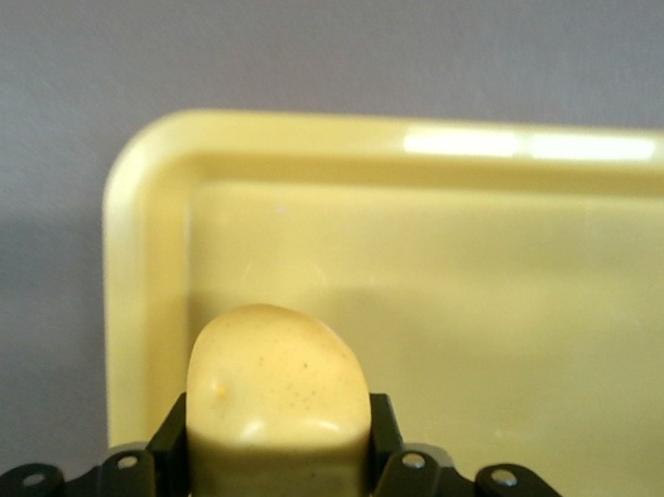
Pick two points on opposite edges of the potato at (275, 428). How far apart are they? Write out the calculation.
Real size ≈ 5.2 cm
Edge pixels: (186, 428), (370, 428)
Size in pixels = 370 − 186 = 184 px
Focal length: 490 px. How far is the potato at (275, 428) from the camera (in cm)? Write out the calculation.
Depth = focal length × real size / size in pixels = 490 × 5.2 / 184 = 13.8 cm
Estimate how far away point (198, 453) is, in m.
0.14
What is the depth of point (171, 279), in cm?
20.3
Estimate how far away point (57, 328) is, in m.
0.21
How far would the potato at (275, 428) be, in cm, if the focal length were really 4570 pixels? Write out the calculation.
Depth = focal length × real size / size in pixels = 4570 × 5.2 / 184 = 129.2 cm
